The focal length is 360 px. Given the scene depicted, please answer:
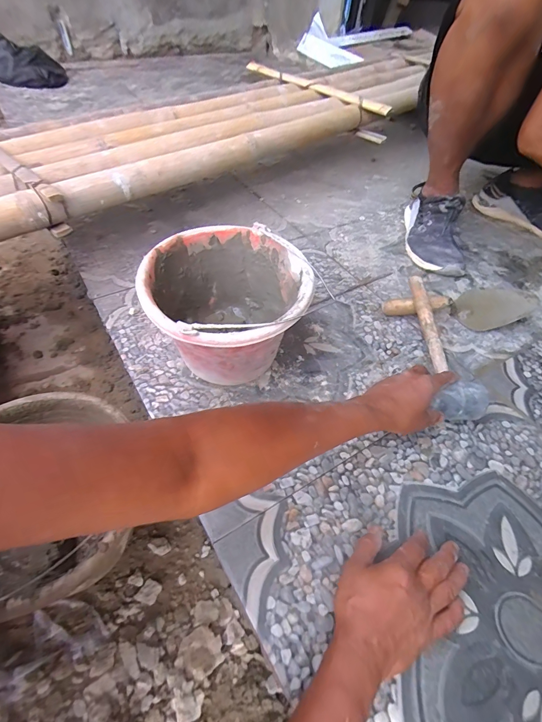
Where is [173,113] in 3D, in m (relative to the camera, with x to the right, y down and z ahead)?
(-0.200, -0.505, 0.738)

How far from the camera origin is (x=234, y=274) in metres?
0.606

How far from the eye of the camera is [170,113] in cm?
73.7

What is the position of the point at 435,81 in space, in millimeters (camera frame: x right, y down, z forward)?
(270, -458, 596)

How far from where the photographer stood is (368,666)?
31.7 cm

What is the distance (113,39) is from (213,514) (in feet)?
5.411

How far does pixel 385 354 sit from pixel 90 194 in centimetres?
56.4

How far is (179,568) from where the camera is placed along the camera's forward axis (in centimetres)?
56.1

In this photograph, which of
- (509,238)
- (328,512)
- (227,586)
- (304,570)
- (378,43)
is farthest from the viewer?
(378,43)

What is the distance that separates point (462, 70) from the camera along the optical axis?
0.539m

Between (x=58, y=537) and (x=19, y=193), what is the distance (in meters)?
0.539

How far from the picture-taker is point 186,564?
566 millimetres

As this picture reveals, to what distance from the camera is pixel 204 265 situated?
1.922 ft

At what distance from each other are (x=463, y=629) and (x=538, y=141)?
0.718 m

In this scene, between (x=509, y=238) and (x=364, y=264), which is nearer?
(x=364, y=264)

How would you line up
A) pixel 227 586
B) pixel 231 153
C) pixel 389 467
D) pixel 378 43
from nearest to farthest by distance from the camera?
pixel 389 467 → pixel 227 586 → pixel 231 153 → pixel 378 43

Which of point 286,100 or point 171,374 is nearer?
point 171,374

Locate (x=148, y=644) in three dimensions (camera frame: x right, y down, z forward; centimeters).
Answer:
(-16.7, 38.8, 48.1)

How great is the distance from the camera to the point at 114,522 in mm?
241

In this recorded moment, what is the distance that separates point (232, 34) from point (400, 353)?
1713 mm

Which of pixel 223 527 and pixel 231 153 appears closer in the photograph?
pixel 223 527

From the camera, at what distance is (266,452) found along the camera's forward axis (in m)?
0.321

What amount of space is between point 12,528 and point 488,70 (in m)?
0.779
